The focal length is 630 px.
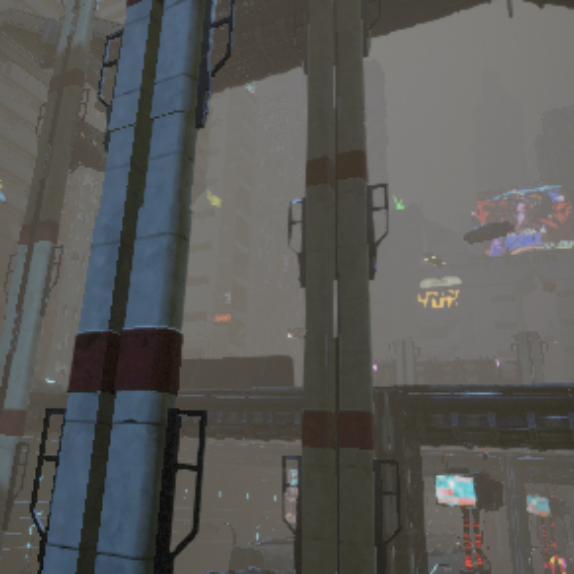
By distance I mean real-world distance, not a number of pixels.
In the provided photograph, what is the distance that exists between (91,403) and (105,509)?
5.92ft

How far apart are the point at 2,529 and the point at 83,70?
22.8 metres

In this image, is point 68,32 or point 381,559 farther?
point 68,32

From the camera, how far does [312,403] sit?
68.2ft

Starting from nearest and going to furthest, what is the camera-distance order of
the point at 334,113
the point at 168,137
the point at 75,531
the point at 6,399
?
the point at 75,531 < the point at 168,137 < the point at 334,113 < the point at 6,399

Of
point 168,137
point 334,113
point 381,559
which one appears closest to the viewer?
point 168,137

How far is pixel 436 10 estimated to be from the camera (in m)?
29.9

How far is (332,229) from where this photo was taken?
74.7ft

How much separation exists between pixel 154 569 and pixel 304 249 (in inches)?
561

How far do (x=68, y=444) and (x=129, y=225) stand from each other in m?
4.27

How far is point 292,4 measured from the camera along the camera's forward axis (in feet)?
95.8

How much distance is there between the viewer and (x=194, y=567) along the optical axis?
59398 millimetres

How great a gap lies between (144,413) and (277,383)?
85.1ft

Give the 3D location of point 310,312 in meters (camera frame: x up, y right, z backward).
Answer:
(-0.77, 0.64, -21.73)

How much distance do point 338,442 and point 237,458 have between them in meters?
45.4

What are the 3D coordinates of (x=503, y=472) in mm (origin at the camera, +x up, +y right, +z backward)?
(-13948, 16137, -53437)

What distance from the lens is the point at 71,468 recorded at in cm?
1091

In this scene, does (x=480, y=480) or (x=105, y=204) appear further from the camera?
(x=480, y=480)

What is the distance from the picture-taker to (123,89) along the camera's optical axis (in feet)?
43.6

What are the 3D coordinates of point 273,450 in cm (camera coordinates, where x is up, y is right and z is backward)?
(-1510, -180, -6153)

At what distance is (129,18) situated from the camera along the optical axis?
549 inches

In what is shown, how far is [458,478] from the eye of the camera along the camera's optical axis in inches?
1331

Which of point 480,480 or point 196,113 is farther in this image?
point 480,480
